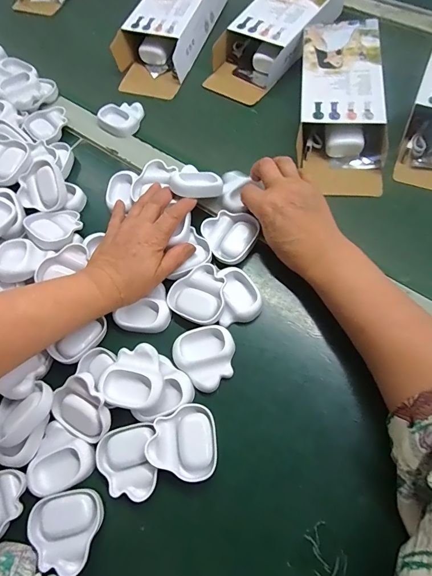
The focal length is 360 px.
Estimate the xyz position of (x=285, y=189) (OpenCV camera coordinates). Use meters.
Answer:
(0.071, -0.100, 0.369)

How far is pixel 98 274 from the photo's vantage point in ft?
1.20

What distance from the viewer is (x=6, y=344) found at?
0.30 meters

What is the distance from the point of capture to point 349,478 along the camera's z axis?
316 millimetres

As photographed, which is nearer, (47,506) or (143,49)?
(47,506)

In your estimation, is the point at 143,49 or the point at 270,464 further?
the point at 143,49

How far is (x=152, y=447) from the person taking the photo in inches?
13.18

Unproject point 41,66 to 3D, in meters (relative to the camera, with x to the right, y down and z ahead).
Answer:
(-0.381, -0.485, 0.798)

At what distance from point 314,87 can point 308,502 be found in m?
0.45

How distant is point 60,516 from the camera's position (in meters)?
0.32

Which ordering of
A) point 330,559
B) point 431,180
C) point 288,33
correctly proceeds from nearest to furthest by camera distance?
point 330,559, point 431,180, point 288,33

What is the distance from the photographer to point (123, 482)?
331 mm

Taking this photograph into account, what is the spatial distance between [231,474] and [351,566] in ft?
0.38

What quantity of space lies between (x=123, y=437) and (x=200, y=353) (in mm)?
106

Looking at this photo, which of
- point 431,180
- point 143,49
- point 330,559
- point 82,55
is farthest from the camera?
point 82,55

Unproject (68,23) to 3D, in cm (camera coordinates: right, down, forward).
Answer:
(-31.2, -55.9, 76.9)

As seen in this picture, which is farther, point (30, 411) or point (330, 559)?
point (30, 411)

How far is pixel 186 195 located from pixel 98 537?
343mm

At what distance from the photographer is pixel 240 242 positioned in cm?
41.1

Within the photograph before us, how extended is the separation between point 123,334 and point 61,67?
729 mm

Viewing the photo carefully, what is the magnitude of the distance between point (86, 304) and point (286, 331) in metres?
0.20

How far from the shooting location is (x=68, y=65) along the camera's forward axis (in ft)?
2.67

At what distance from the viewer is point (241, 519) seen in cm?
32.0
